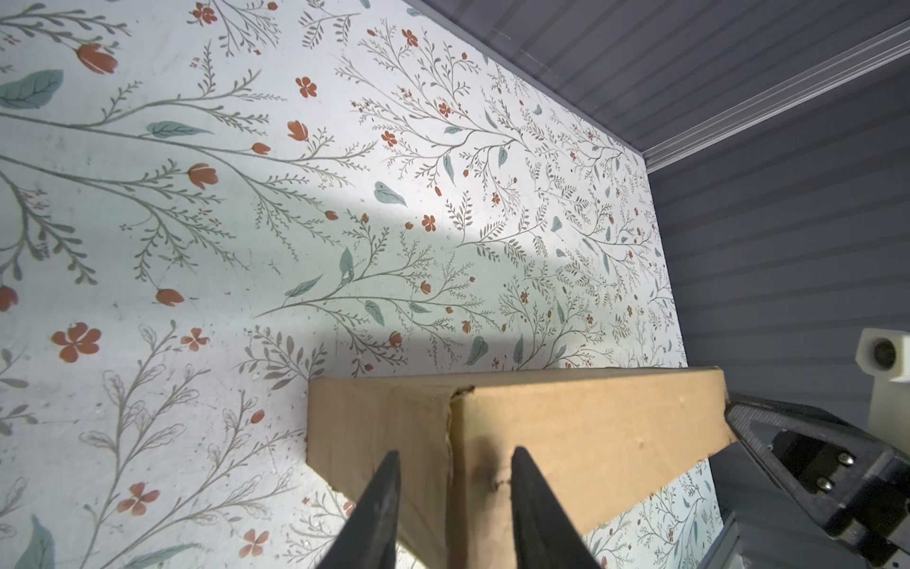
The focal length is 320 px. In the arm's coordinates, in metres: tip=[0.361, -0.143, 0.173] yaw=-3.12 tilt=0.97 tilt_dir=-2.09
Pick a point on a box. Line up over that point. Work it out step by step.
Box: pixel (567, 433)
Where the gripper would land: (450, 469)
Offset right in the picture: about 0.051 m
Offset up in the picture: about 0.007 m
Picture right, in the arm's axes = (cos(yaw), sin(yaw)) = (cos(-3.12), sin(-3.12)) = (-1.000, -0.022)
Picture up, in the arm's axes = (-sin(yaw), cos(yaw)) = (0.022, -1.000)
Move = offset right * picture right + offset up * picture up = 0.051 * (-1.000, -0.022) + 0.007 * (0.022, -1.000) = (-0.051, -0.008) m
Goal = tip + move = (0.361, -0.143) + (-0.051, -0.008) = (0.310, -0.151) m
Distance to move = sqrt((-0.051)^2 + (-0.008)^2) = 0.052 m
Already lined up (within 0.02 m)? 0.052 >= 0.02, so no
